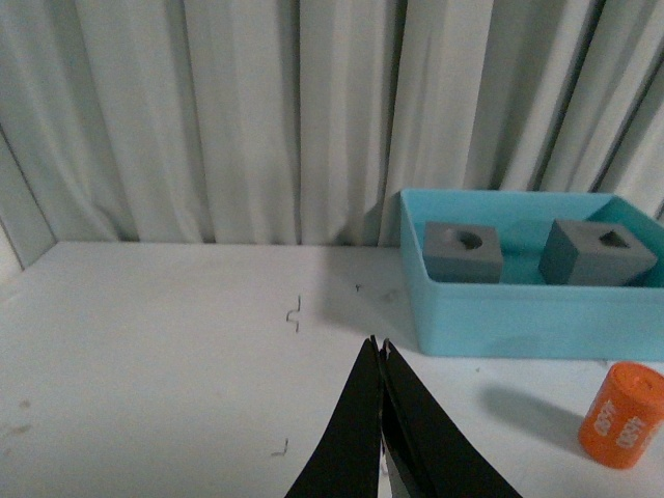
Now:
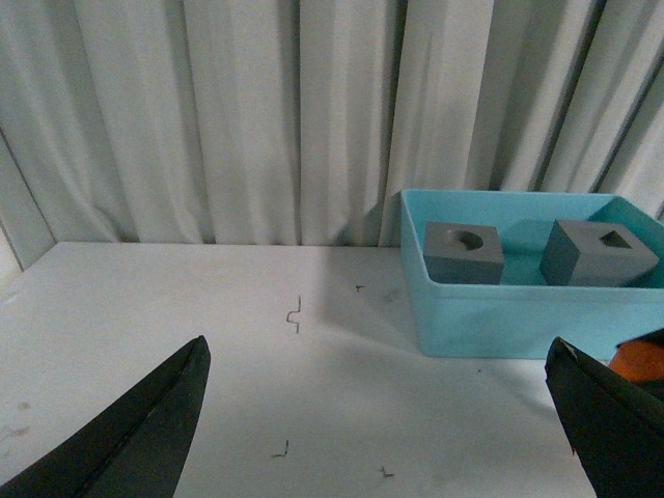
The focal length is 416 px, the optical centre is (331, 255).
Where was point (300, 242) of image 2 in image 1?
[299, 241]
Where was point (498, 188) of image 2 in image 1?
[497, 188]
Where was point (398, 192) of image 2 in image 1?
[398, 192]
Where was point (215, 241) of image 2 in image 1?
[215, 240]
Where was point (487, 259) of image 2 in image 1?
[486, 259]
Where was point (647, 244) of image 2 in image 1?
[646, 244]
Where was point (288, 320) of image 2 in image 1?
[288, 319]
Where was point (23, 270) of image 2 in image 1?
[23, 269]
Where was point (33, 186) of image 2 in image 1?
[34, 185]
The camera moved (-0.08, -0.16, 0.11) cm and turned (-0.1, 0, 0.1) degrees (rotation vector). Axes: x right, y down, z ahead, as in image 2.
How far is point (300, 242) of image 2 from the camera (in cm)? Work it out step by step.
Match in image 1: (299, 241)
Lens distortion: small
Without the rotation = (299, 241) rotated by (0.1, 0, -0.1) degrees = (299, 240)
Disparity in y = 240 - 242 = -2 px, too small to triangulate
Estimated depth ≈ 65.4 cm
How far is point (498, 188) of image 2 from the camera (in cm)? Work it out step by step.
Match in image 1: (497, 188)
Lens distortion: small
Without the rotation = (497, 188) rotated by (0.1, 0, -0.1) degrees = (497, 187)
Disparity in x = 497 - 498 = -1 px, too small to triangulate
Estimated depth ≈ 60.8 cm
